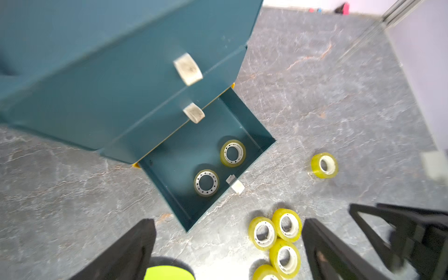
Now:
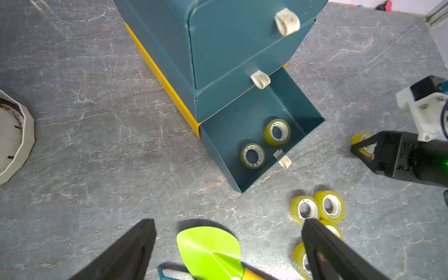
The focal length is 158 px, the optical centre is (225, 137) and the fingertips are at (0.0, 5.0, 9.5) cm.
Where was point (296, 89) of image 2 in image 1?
[246, 109]
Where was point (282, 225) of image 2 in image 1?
[240, 251]
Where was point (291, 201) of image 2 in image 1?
[249, 224]
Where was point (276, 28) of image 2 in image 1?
[179, 76]
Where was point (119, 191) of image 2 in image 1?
[58, 239]
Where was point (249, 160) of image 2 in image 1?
[203, 187]
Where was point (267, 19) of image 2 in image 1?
[168, 66]
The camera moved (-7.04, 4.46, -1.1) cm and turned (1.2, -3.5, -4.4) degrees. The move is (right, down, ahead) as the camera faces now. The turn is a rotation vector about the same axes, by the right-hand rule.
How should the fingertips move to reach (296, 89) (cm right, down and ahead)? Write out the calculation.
Same point in image 1: (246, 109)
Lens distortion: small
Corrected for the turn = (246, 109) rotated by (-1.2, 3.5, 4.4) degrees = (258, 114)
Disparity in x = 258 - 296 = -38 px
Pixels from centre = 258 - 225 = 33 px
Depth = (focal length * move right - pixels from centre * move ahead) / disparity = (158 * (-7.04) - 33 * (-1.1)) / (-38) = (-1112.32 - (-36.3)) / (-38) = -1076.02 / (-38) = 28.3 cm
Right of the camera ≈ 12.6 cm
Down from the camera ≈ -8.1 cm
Offset = (right, down, depth) - fingertips = (12.6, -8.1, 28.3) - (0.0, 5.0, 9.5) = (12.6, -13.1, 18.8) cm
If I closed now, would that point be between the fingertips? no
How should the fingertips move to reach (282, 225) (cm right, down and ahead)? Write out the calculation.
Same point in image 1: (240, 251)
Lens distortion: small
Corrected for the turn = (240, 251) rotated by (-1.2, 3.5, 4.4) degrees = (241, 258)
Disparity in x = 241 - 282 = -41 px
Pixels from centre = 241 - 225 = 16 px
Depth = (focal length * move right - pixels from centre * move ahead) / disparity = (158 * (-7.04) - 16 * (-1.1)) / (-41) = (-1112.32 - (-17.6)) / (-41) = -1094.72 / (-41) = 26.7 cm
Right of the camera ≈ 9.5 cm
Down from the camera ≈ 14.0 cm
Offset = (right, down, depth) - fingertips = (9.5, 14.0, 26.7) - (0.0, 5.0, 9.5) = (9.5, 9.0, 17.2) cm
If I closed now, would that point be between the fingertips? no
